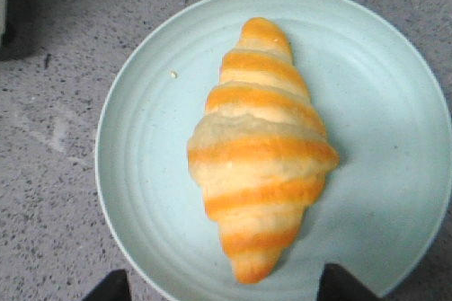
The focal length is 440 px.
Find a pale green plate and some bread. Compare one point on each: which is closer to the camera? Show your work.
Pale green plate: at (373, 223), depth ≈ 25.5 cm
Bread: at (259, 151), depth ≈ 22.4 cm
Comparison: 22.4 < 25.5
Closer to the camera: bread
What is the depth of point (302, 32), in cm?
28.4
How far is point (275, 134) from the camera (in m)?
0.225
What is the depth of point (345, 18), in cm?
27.0
